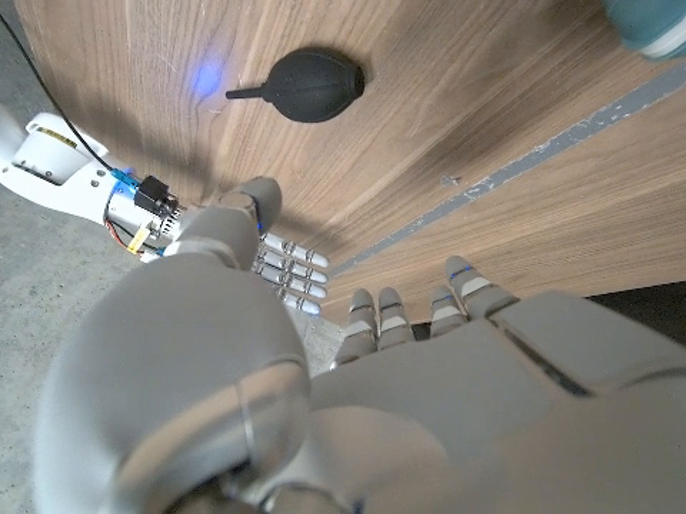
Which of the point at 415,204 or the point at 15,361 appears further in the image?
the point at 15,361

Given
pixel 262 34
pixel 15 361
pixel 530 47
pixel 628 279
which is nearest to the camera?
pixel 530 47

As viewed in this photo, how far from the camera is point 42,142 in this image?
0.342m

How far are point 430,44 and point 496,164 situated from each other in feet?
0.416

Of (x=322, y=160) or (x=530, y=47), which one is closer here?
(x=530, y=47)

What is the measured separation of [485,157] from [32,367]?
2.769 ft

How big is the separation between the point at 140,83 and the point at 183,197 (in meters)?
0.217

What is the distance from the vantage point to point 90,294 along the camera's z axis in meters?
0.681

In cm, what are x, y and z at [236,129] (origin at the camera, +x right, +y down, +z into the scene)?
(-12.4, -13.7, 37.8)

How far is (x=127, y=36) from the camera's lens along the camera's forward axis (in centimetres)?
31.5

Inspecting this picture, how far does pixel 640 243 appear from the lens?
34.0 cm

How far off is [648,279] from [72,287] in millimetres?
979

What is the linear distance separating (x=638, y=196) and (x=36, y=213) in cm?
98.0

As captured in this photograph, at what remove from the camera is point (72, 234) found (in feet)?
2.253

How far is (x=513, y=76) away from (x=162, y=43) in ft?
1.035

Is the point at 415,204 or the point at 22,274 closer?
the point at 415,204

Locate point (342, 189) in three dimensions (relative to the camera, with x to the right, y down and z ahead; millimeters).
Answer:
(-1, -80, 413)

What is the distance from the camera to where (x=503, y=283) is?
487 mm

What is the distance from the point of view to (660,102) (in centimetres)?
22.7

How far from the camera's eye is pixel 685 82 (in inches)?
8.40

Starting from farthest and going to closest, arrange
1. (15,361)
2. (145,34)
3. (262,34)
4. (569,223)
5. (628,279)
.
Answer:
1. (15,361)
2. (628,279)
3. (569,223)
4. (145,34)
5. (262,34)

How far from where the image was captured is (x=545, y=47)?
0.222m

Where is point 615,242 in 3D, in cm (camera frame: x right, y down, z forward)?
(30.3, -1.5, 34.9)
